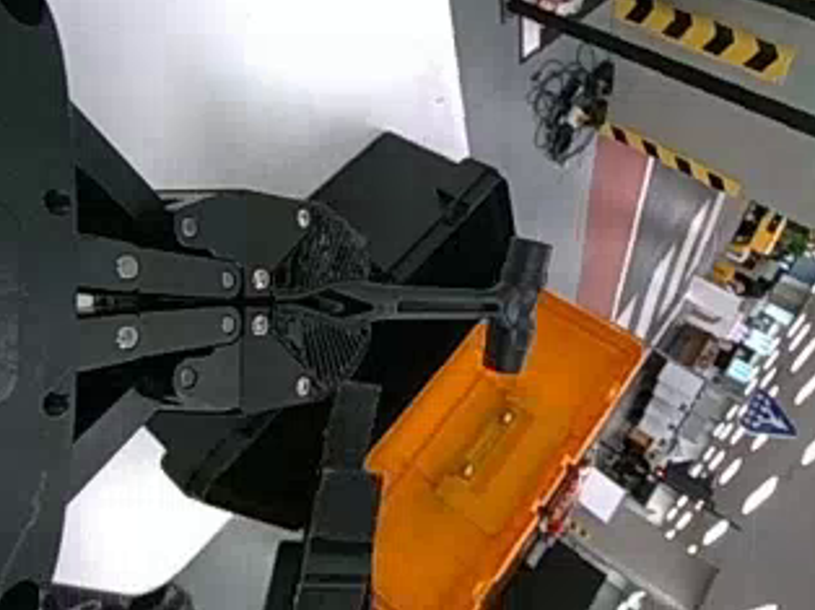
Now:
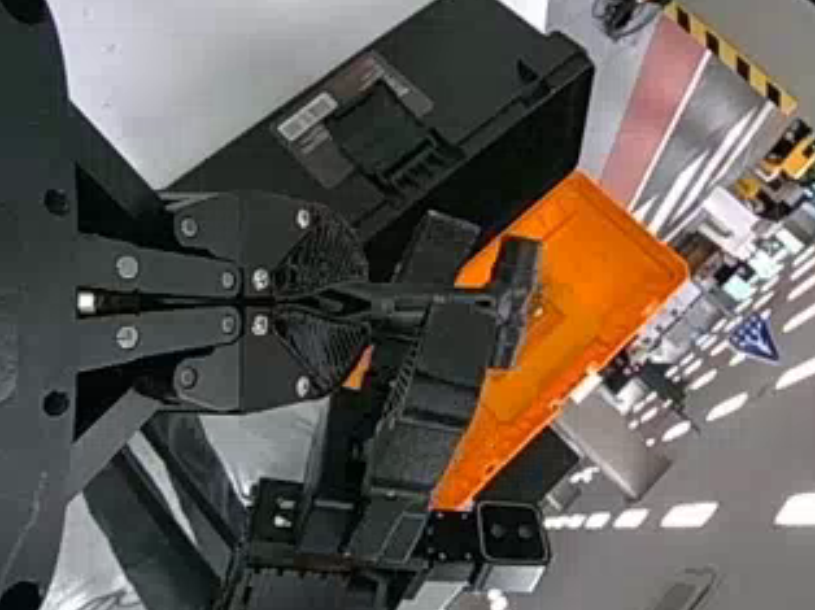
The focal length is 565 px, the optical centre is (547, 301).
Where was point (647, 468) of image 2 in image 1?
[696, 583]
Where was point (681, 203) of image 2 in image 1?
[663, 299]
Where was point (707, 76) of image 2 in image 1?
[655, 179]
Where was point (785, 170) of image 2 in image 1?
[754, 248]
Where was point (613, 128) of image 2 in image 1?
[579, 243]
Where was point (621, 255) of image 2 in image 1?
[579, 348]
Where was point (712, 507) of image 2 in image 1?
[772, 608]
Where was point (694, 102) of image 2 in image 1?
[649, 205]
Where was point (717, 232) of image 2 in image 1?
[705, 320]
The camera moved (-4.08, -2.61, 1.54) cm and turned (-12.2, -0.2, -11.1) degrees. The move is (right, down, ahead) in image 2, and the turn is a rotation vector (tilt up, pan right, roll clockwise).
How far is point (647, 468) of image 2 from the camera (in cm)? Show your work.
In image 1: (696, 583)
Lens distortion: small
Corrected for the turn = (696, 583) rotated by (12.2, 0.2, 11.1) degrees = (644, 467)
Disparity in x = 644 - 647 = -3 px, too small to triangulate
Estimated depth ≈ 716.9 cm
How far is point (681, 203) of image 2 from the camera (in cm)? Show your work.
In image 1: (663, 299)
Lens distortion: small
Corrected for the turn = (663, 299) rotated by (12.2, 0.2, 11.1) degrees = (677, 201)
Disparity in x = 677 - 681 = -4 px, too small to triangulate
Estimated depth ≈ 699.1 cm
